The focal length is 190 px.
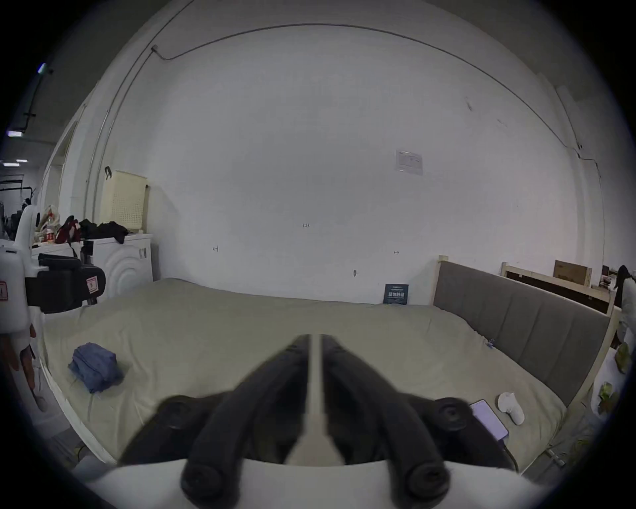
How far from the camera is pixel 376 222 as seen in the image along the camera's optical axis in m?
1.17

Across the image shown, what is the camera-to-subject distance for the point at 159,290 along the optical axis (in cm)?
89.6

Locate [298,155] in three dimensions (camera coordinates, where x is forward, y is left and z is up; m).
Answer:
(1.131, 0.130, 0.654)

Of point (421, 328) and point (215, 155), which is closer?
point (421, 328)

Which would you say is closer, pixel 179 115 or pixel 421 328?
pixel 421 328

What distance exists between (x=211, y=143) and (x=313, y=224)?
40.75 inches

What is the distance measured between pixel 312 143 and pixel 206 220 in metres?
0.91

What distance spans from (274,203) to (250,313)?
694mm

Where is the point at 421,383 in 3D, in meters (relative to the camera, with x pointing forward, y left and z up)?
(0.431, -0.318, -0.392)

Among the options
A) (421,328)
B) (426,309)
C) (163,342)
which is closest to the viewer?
(163,342)

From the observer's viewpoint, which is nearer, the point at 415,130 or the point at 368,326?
the point at 368,326

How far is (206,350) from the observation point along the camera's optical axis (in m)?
0.52

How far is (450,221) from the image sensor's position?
3.754ft

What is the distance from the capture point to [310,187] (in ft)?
3.78

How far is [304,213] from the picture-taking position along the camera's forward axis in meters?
1.17

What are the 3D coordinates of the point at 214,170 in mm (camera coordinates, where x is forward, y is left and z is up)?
(1151, 755, 618)

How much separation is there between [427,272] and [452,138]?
1114 mm

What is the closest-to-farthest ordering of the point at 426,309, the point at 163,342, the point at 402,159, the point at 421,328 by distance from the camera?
the point at 163,342 → the point at 421,328 → the point at 426,309 → the point at 402,159

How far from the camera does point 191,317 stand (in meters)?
0.71

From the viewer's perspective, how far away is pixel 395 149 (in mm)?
1105

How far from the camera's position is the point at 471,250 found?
115.9 centimetres

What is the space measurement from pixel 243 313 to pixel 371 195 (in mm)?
1025

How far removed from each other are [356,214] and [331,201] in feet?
0.59
